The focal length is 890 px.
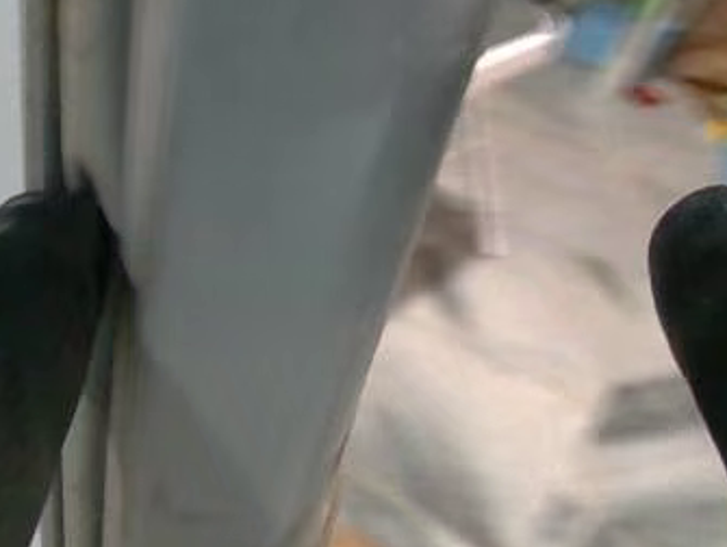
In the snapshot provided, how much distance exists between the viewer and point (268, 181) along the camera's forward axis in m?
0.083

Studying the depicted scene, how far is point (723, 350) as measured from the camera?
0.089 meters

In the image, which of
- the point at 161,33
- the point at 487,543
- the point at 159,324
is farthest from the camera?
the point at 487,543

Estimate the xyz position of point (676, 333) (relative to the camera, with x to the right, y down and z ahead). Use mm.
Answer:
(34, 6, 98)

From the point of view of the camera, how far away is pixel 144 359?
0.314 feet

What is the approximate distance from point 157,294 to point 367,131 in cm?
2.8

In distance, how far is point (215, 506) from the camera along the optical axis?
11.3cm

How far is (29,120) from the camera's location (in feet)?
0.308

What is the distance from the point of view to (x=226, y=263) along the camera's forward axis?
89 mm

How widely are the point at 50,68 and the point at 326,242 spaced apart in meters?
0.032

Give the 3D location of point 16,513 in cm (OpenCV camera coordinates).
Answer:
(-3.0, 2.1, 7.8)

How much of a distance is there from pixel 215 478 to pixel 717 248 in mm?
63

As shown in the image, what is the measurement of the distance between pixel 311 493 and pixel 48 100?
0.060 metres

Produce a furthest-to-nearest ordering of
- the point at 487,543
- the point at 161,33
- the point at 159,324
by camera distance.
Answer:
the point at 487,543 > the point at 159,324 > the point at 161,33

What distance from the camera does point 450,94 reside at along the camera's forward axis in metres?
0.085

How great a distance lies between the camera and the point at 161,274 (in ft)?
0.293

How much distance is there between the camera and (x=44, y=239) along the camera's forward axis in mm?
78

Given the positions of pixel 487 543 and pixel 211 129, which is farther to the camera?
pixel 487 543

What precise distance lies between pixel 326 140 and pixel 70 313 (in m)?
0.029

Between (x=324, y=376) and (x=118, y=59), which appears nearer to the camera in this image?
(x=118, y=59)

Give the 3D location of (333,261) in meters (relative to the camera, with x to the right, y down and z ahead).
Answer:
(-0.003, -0.001, 0.092)

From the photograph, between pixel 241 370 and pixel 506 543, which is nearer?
pixel 241 370

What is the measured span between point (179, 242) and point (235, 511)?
0.141ft
